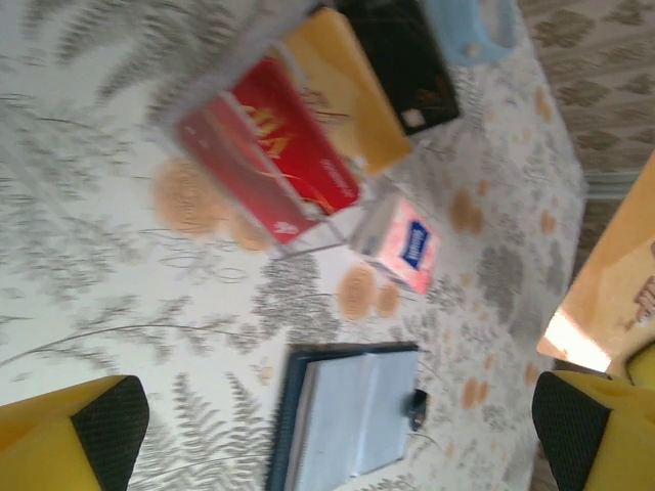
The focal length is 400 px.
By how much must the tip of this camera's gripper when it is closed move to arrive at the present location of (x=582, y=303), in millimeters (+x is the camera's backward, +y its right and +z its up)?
(-40, 84, 15)

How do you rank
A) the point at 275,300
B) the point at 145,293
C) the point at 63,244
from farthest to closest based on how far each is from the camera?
1. the point at 275,300
2. the point at 145,293
3. the point at 63,244

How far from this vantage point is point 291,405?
253 millimetres

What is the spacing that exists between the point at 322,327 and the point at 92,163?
0.173 m

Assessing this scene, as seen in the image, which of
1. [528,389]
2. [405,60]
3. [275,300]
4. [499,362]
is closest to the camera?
[405,60]

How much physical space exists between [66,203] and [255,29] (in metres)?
0.131

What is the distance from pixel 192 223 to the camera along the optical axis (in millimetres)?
202

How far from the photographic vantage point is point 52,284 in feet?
0.527

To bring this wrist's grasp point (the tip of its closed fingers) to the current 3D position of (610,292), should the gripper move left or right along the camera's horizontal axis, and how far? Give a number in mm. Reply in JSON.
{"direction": "right", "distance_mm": 92}

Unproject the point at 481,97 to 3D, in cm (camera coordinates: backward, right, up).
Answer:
(-42.0, 16.0, 15.8)

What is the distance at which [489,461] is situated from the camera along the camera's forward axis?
53.9cm

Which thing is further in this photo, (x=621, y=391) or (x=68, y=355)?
(x=68, y=355)

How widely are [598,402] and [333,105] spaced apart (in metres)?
0.169

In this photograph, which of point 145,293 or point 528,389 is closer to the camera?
point 145,293

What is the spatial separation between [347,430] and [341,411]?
0.70 inches

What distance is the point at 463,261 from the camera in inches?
16.67

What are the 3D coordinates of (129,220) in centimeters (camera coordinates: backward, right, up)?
(-18.0, -9.2, 1.2)

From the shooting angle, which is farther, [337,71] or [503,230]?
[503,230]

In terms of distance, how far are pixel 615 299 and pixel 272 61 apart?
159 mm

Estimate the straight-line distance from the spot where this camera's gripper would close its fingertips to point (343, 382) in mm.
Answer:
197

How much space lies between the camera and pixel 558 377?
84 millimetres

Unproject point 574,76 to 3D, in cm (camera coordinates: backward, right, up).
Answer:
(-59.4, 36.7, 25.6)

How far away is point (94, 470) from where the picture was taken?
0.075 meters

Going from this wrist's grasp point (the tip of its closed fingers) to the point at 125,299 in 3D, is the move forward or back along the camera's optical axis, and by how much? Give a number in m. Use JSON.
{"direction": "forward", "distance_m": 0.088}

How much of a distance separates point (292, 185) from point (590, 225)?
33.19 inches

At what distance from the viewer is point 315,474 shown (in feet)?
0.880

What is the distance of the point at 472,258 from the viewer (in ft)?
1.442
